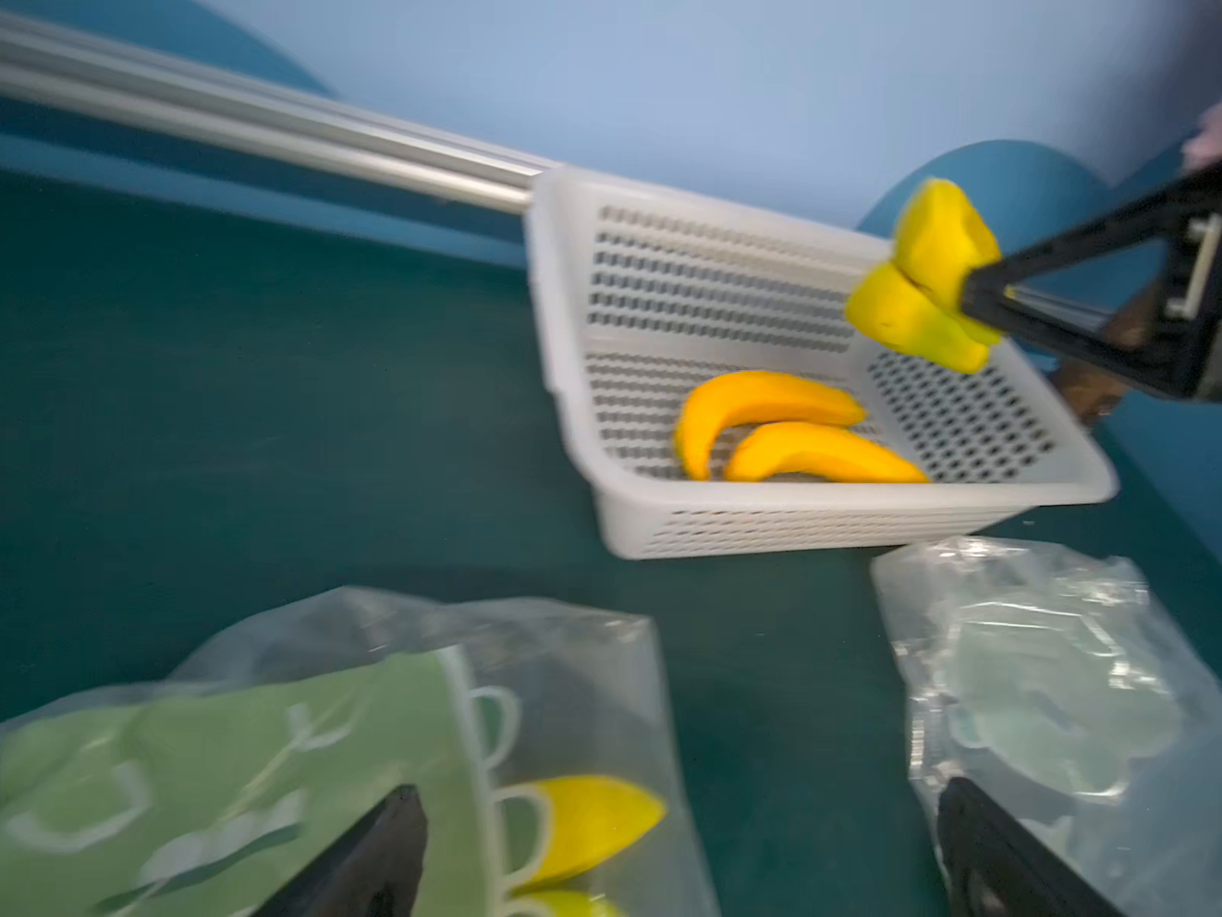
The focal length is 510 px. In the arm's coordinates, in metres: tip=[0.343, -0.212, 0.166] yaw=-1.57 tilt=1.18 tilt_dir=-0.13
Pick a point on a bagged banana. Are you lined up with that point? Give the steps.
Bagged banana: pixel (593, 826)
Going straight down, the gripper lands at: (584, 849)
Offset right in the image ~ 0.002 m
Offset up in the image ~ 0.007 m
Image right, in the arm's axes = (cos(yaw), sin(yaw)) = (cos(-1.57), sin(-1.57)) = (0.001, -1.000)
Image up, in the arm's axes = (-sin(yaw), cos(yaw)) = (1.000, 0.001)
Move = offset right * image right + offset up * image up = 0.002 * (0.001, -1.000) + 0.007 * (1.000, 0.001) = (0.007, -0.002) m
Target = tip + move = (0.343, -0.212) + (0.007, -0.002) = (0.350, -0.214) m
Length of the move = sqrt(0.007**2 + (-0.002)**2) = 0.007 m
Lined up (within 0.02 m)? 0.007 < 0.02, so yes
